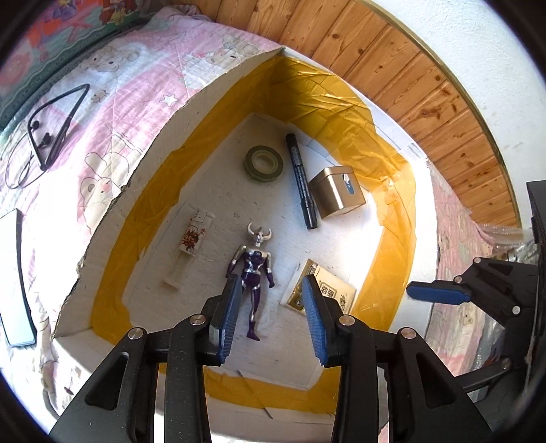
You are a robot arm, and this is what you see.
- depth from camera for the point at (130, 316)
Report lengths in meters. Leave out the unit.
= 0.142
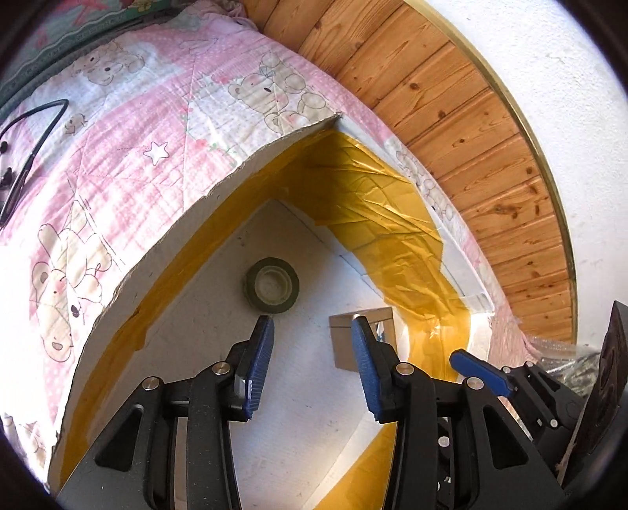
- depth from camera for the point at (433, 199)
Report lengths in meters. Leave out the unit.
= 0.387
